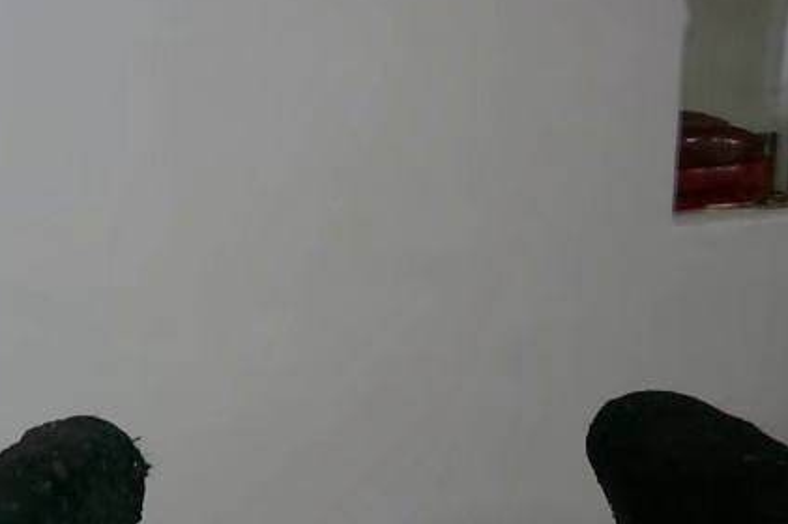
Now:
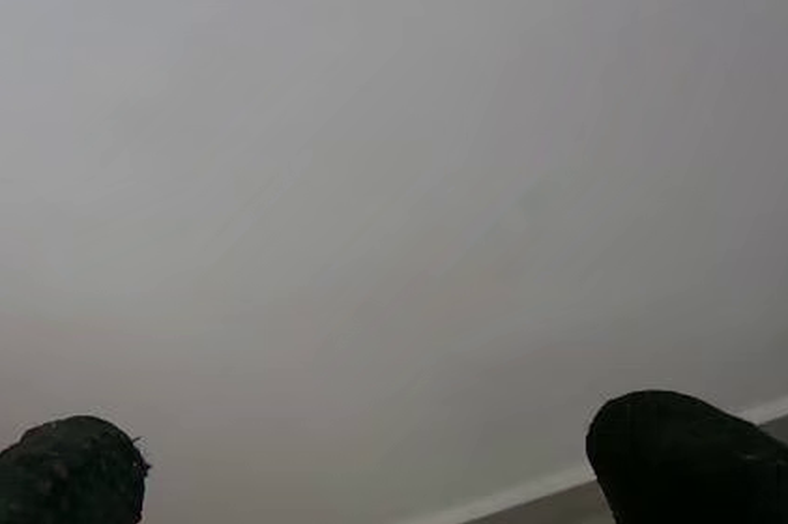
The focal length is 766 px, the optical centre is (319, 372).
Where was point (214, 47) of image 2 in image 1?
out of view
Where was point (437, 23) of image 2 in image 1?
[298, 514]
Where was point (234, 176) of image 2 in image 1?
out of view
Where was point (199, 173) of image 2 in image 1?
out of view
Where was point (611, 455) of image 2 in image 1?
on the gripper
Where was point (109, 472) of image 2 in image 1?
on the gripper
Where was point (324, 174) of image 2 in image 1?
out of view
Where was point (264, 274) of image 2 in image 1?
out of view
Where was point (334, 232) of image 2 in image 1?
out of view
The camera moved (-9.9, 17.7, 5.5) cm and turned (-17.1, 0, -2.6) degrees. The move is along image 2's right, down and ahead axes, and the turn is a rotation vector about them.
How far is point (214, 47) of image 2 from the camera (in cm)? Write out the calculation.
In image 1: out of view, so can't triangulate
Estimated depth ≈ 49.5 cm
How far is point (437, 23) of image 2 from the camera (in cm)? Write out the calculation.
In image 1: (298, 514)
Lens distortion: small
Without the rotation = (298, 514) rotated by (17.1, 0, 2.6) degrees = (297, 282)
Shift in y = 282 - 23 = 259 px
Pixels from centre = 282 - 372 = -90 px
Depth = (focal length · move down - pixels from centre · move ahead) / shift = (766 · 17.7 - (-90) · 5.5) / 259 = (13558.2 - (-495)) / 259 = 14053.2 / 259 = 54.3 cm
